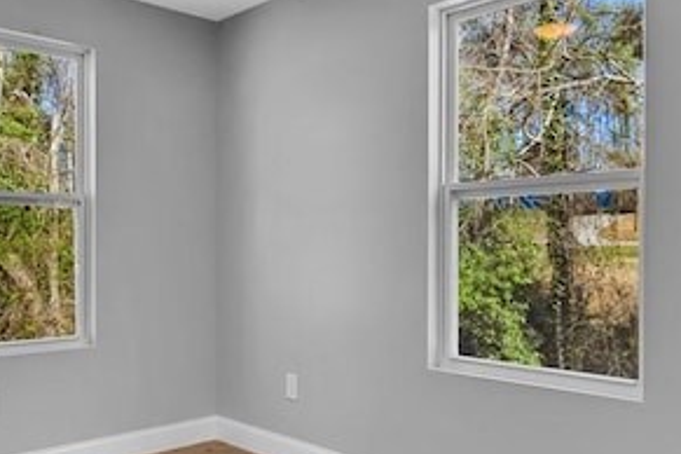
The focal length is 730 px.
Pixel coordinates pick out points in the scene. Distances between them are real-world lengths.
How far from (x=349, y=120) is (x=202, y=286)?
4.72 ft

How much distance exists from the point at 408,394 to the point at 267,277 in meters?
1.16

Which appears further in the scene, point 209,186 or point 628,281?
point 209,186

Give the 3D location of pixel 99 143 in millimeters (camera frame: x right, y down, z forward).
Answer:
(-1289, -438, 3902)

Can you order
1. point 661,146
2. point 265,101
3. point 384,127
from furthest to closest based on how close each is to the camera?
point 265,101 > point 384,127 > point 661,146

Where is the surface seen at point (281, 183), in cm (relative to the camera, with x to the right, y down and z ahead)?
(-32, -23, 401)

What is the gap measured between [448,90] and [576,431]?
154cm

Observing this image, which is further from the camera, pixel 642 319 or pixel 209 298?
pixel 209 298

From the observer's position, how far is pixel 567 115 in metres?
2.86

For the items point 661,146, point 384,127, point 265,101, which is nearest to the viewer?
point 661,146

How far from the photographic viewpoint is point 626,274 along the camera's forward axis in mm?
2651

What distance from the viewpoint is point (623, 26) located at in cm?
271

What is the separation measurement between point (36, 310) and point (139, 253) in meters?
0.63

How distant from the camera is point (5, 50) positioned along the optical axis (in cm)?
364

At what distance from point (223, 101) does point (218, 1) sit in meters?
0.58

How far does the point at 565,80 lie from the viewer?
288 centimetres

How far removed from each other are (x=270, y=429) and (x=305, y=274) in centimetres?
91

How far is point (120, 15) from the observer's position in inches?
158

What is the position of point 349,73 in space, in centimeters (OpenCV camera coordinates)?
(4, -75, 365)

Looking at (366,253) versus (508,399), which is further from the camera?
(366,253)

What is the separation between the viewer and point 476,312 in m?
3.16

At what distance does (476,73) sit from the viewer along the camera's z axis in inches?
126

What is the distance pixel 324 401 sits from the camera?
3.71 metres
